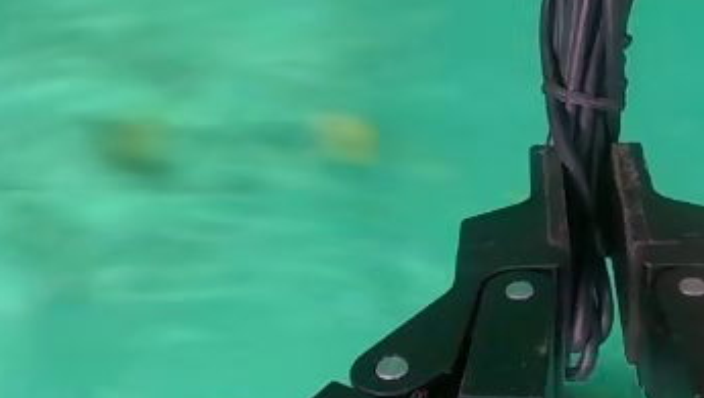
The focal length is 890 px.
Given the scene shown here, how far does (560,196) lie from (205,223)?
16.5cm

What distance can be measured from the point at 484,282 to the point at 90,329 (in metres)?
0.19

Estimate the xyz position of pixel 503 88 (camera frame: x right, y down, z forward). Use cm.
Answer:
(5.2, -3.8, 30.0)

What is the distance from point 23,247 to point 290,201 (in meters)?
0.07

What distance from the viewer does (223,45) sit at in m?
0.28

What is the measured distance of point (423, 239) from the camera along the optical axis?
29.7 centimetres

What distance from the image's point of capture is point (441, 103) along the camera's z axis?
0.972 ft

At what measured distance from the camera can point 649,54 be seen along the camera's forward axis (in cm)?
29.6

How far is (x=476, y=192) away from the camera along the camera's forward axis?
0.30m

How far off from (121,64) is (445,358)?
0.20 metres

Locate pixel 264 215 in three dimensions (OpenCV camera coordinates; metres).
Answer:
(-0.025, 0.005, 0.287)

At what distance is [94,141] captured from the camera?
0.911 feet

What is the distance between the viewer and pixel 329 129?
290 mm

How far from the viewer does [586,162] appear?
145 mm

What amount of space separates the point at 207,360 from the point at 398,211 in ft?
0.24

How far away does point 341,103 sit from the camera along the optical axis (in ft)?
0.95

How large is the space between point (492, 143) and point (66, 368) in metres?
0.15

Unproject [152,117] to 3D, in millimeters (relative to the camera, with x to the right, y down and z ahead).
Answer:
(-57, -25, 281)
